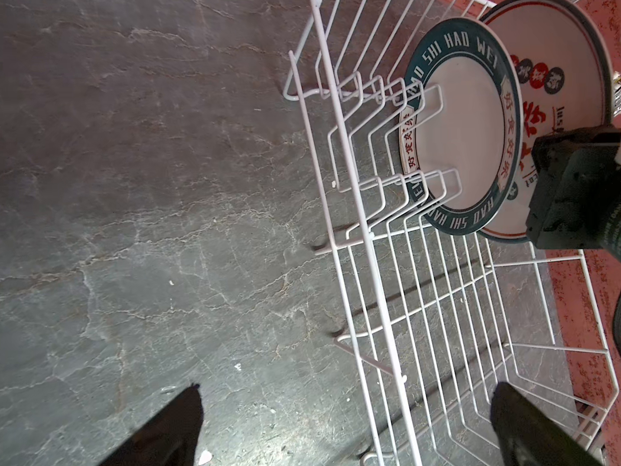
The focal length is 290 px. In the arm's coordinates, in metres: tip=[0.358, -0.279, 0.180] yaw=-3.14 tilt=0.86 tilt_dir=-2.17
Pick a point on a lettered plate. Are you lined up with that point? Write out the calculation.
Lettered plate: pixel (459, 128)
Where the gripper would land if lowered vertically: (227, 343)
Offset right in the picture ≈ 0.172 m
Offset up in the picture ≈ 0.180 m
Picture right, in the arm's axes = (cos(yaw), sin(yaw)) = (cos(-3.14), sin(-3.14)) = (-1.000, -0.002)
Picture up, in the arm's axes = (-sin(yaw), cos(yaw)) = (0.002, -1.000)
Move = offset right × picture right + offset up × picture up = 0.172 × (-1.000, -0.002) + 0.180 × (0.002, -1.000) = (-0.172, -0.180) m
New position = tip + move = (0.358, -0.279) + (-0.172, -0.180) = (0.186, -0.459) m
Distance to move = √((-0.172)² + (-0.180)²) = 0.249 m
Lined up (within 0.02 m)? 0.249 ≥ 0.02, so no
